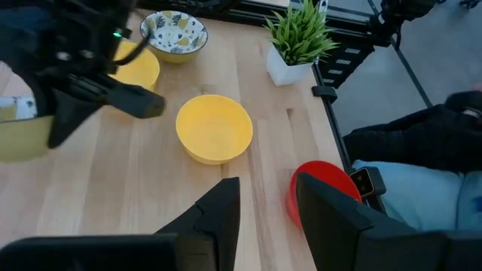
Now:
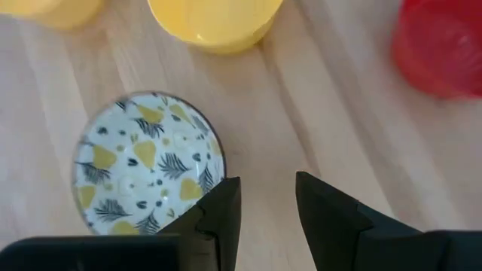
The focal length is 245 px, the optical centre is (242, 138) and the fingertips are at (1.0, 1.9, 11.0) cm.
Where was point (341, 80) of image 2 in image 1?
[257, 202]
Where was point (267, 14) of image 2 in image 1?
[233, 155]
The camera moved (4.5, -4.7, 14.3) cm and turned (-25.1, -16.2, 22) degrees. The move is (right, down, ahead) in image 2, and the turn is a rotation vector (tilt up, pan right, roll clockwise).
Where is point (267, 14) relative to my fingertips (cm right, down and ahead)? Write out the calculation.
In image 1: (233, 155)
Lens distortion: small
With the camera's turn undone = (233, 155) rotated by (25.1, 16.2, -22) degrees = (290, 32)
Shift in x = 290 - 267 = 23 px
Pixels from centre = 290 - 242 = 48 px
Depth = (focal length · move right - pixels from centre · move ahead) / shift = (245 · 4.5 - 48 · 14.3) / 23 = (1102.5 - 686.4) / 23 = 416.1 / 23 = 18.1 cm
Right of the camera = (x - centre x) · depth / focal length = (267 - 242) · 18.1 / 245 = 1.8 cm
Down from the camera = (y - centre y) · depth / focal length = (14 - 138) · 18.1 / 245 = -9.2 cm
Offset = (right, down, depth) - fingertips = (1.8, -9.2, 18.1) - (1.0, 1.9, 11.0) = (0.8, -11.1, 7.1) cm
Would closing now pinch that exact spot? no
